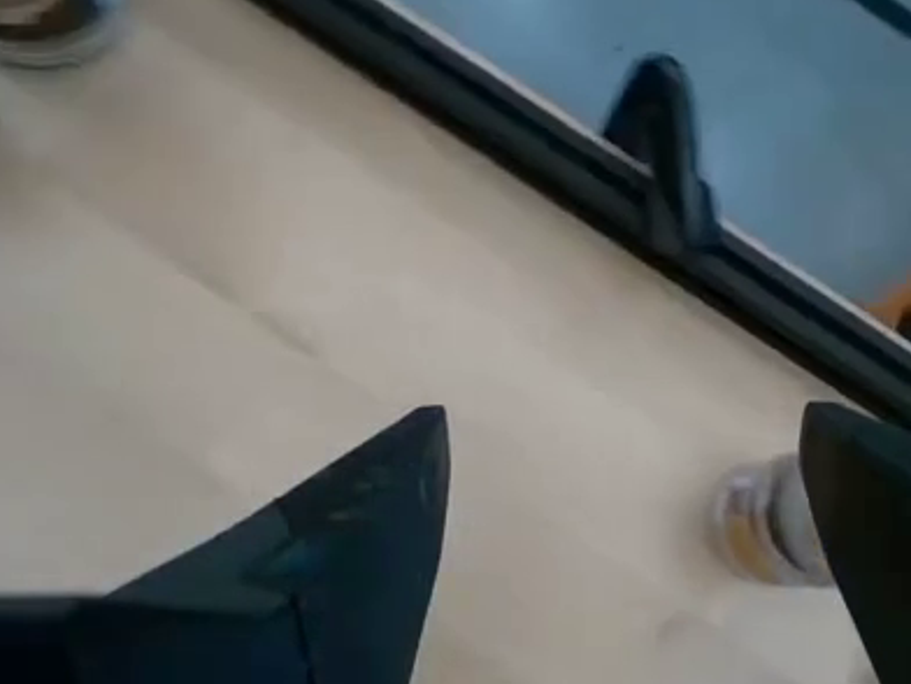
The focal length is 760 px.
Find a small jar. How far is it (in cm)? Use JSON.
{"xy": [770, 519], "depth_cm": 23.7}
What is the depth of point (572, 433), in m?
0.266
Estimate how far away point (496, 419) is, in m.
0.262
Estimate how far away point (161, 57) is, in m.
0.278
